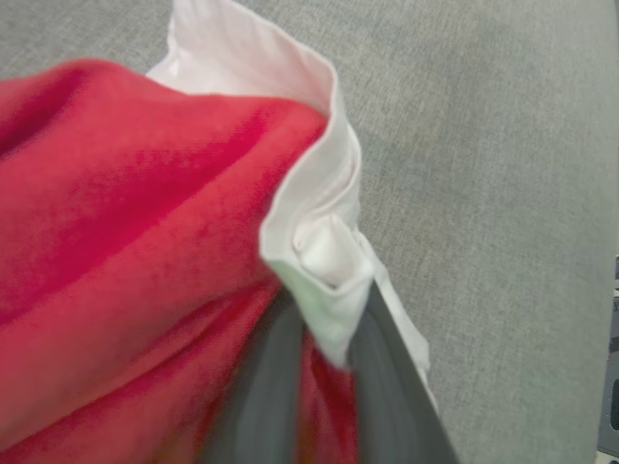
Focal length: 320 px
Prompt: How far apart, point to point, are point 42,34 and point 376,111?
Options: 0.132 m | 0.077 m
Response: 0.132 m

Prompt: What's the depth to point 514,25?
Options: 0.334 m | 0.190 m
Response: 0.190 m

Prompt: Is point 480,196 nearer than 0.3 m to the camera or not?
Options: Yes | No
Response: Yes

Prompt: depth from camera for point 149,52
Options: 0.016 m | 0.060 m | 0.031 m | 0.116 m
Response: 0.116 m

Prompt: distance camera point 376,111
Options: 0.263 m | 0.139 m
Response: 0.139 m

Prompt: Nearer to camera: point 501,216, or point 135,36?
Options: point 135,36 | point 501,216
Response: point 135,36

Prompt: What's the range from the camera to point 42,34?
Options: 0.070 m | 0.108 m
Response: 0.108 m

